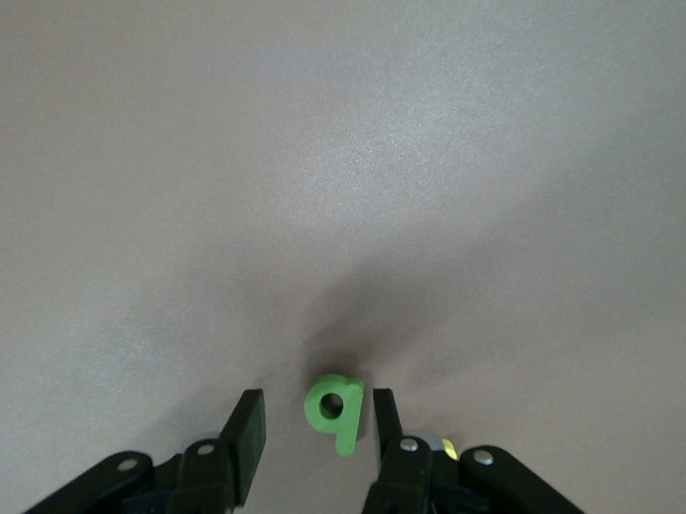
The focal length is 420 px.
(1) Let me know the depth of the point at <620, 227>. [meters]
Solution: 0.175m.
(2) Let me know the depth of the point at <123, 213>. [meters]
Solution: 0.179m.
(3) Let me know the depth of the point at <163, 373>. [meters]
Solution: 0.185m.
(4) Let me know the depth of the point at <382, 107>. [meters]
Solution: 0.172m.
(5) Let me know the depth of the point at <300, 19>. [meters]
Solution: 0.169m.
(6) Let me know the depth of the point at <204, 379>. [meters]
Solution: 0.185m.
